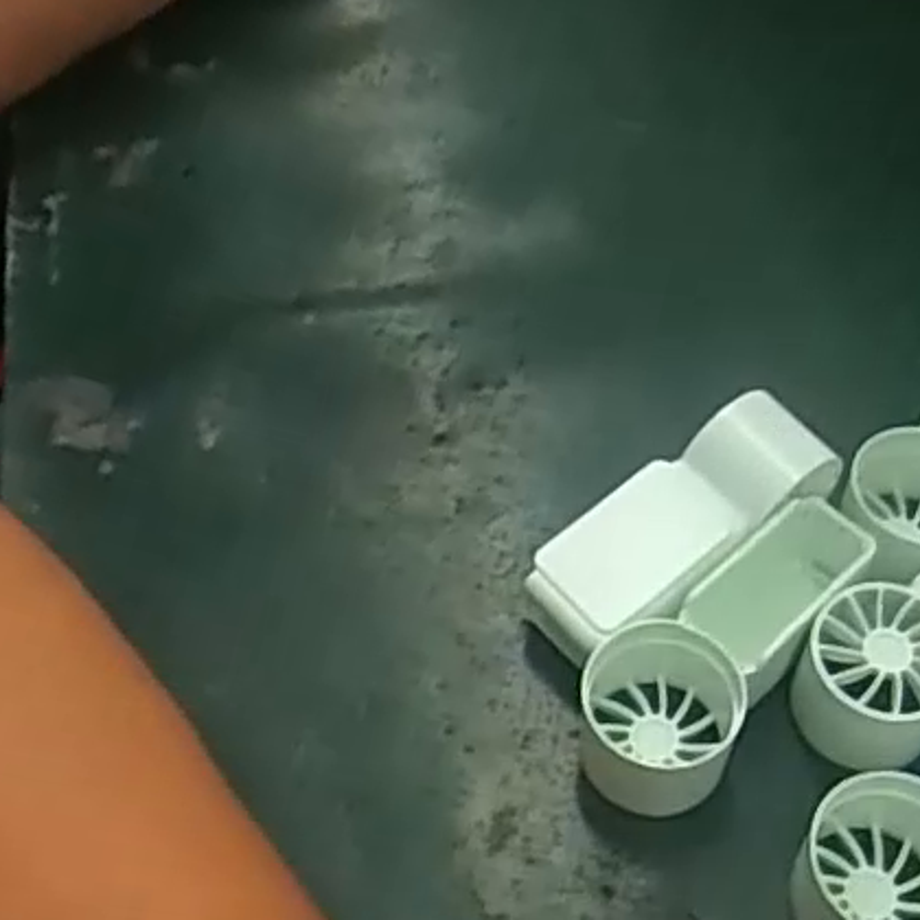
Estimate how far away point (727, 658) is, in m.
0.328
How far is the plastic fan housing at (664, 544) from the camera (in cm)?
36.0
